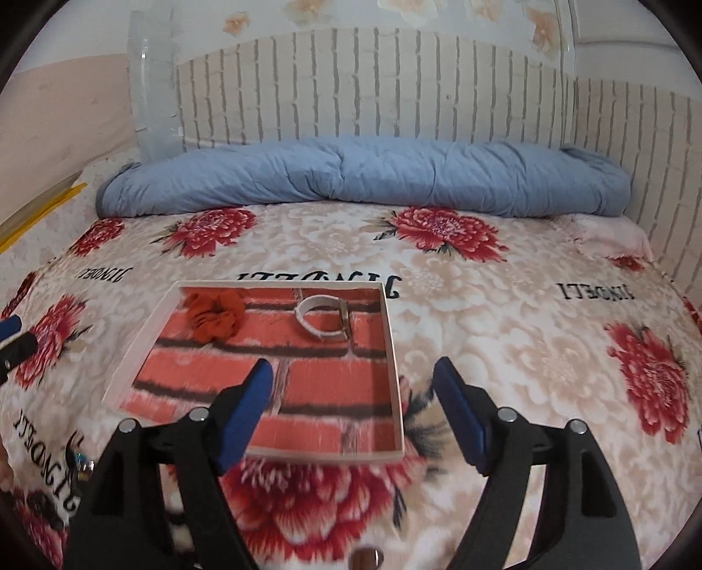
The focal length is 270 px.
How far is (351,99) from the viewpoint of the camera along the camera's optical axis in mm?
874

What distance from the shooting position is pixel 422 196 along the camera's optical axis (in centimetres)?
65.9

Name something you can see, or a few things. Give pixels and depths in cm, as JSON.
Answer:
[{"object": "flowered cream bedspread", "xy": [527, 333], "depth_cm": 32.3}, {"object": "scrunchie", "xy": [215, 315], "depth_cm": 32.0}, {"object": "rolled blue quilt", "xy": [359, 176], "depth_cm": 66.0}]

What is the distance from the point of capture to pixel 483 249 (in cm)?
50.9

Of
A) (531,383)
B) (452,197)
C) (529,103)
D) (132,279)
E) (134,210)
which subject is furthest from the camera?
(529,103)

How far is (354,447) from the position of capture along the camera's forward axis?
0.724 feet

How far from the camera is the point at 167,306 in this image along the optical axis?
347mm

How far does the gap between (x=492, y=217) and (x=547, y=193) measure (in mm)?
197

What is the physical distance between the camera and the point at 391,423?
24.0 centimetres

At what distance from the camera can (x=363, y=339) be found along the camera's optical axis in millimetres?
331

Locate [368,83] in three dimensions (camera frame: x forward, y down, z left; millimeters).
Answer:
(830, -790, -64)

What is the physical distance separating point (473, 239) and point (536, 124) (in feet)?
2.876

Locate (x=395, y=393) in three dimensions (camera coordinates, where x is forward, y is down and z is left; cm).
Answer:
(24.2, 10.2, -4.2)

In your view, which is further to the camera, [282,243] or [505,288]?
[282,243]

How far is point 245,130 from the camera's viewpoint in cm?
95.2

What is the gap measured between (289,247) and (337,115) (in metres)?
0.726

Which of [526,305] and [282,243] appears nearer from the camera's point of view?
[526,305]

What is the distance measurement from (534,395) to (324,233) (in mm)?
482
